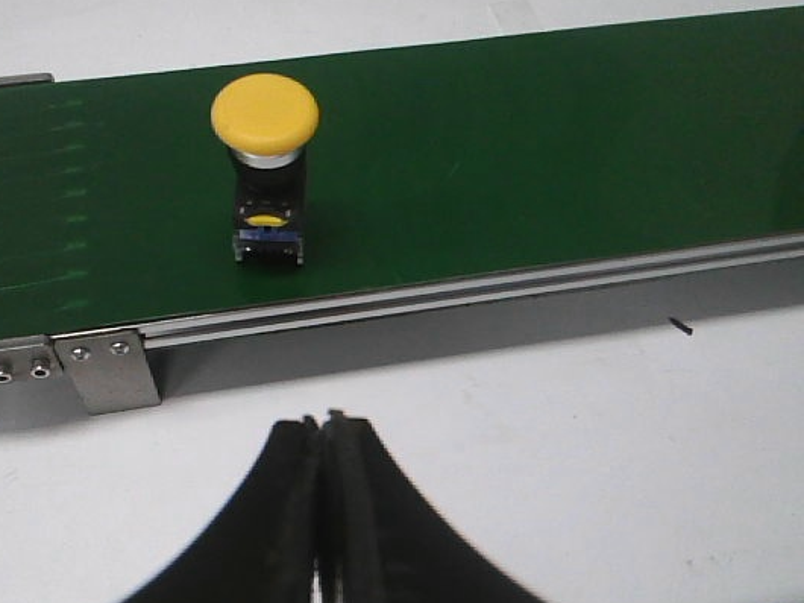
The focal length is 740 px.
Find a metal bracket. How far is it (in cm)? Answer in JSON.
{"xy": [103, 362], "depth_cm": 31.7}
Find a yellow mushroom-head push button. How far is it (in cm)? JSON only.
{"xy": [263, 114], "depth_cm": 26.1}
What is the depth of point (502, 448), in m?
0.35
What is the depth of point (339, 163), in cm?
35.4
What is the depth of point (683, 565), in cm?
32.7
